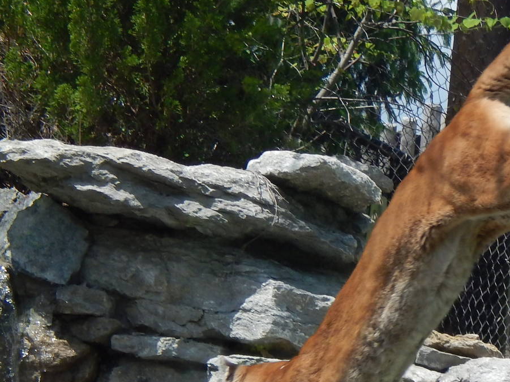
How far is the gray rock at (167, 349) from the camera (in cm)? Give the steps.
Edges: (110, 341), (222, 354)
True size ≈ 35.4 cm
Size in pixels = √((222 - 110)² + (354 - 341)²) = 113 px
Focal length ≈ 3010 px
Distance from the camera = focal length × true size / size in pixels = 3010 × 35.4 / 113 = 943.0 cm
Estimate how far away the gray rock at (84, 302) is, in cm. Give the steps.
Edges: (54, 298), (114, 301)
True size ≈ 18.7 cm
Size in pixels = √((114 - 54)² + (301 - 298)²) = 60 px
Distance from the camera = focal length × true size / size in pixels = 3010 × 18.7 / 60 = 938.1 cm
